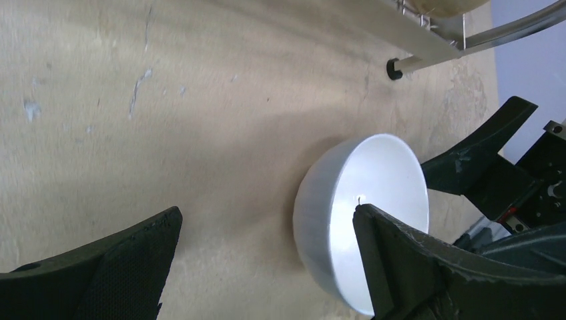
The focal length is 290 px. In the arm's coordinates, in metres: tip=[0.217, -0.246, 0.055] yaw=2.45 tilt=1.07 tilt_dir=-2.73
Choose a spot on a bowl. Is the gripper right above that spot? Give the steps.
Bowl: at (366, 171)
Going straight down, the gripper lands at: (225, 205)
Error right in the image ≈ 0.103 m
Error up in the image ≈ 0.024 m
Image right, in the arm's axes = (cos(yaw), sin(yaw)) = (cos(2.45), sin(2.45)) = (-0.770, 0.638)
Image up, in the arm's axes = (-sin(yaw), cos(yaw)) = (-0.638, -0.770)
Move = error right × image right + error up × image up = 0.103 × (-0.770, 0.638) + 0.024 × (-0.638, -0.770) = (-0.095, 0.047) m
Target = tip + move = (0.217, -0.246) + (-0.095, 0.047) = (0.122, -0.199) m
Distance to move = √((-0.095)² + 0.047²) = 0.106 m
Lined up (within 0.02 m)? 0.106 ≥ 0.02, so no
